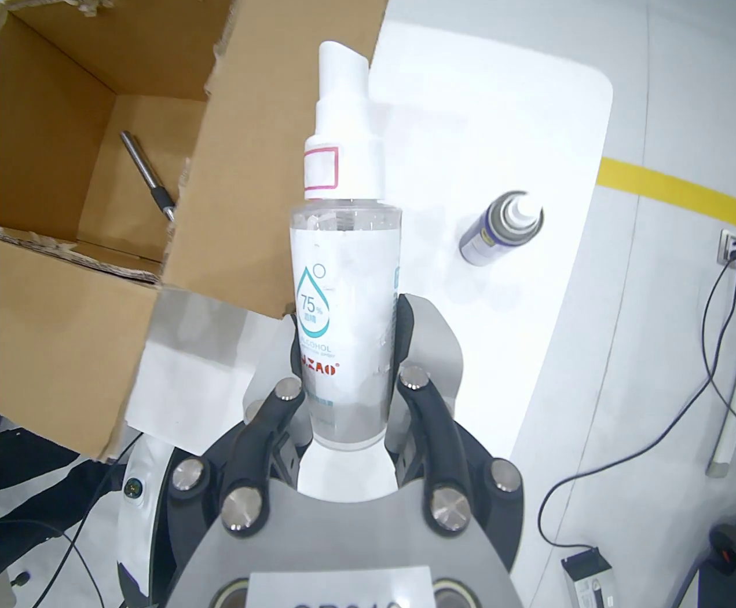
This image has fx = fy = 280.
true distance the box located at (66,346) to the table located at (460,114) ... 45 centimeters
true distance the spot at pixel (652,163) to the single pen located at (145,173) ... 139 centimeters
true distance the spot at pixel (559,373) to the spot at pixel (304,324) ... 95 centimeters
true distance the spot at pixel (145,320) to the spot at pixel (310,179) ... 17 centimeters
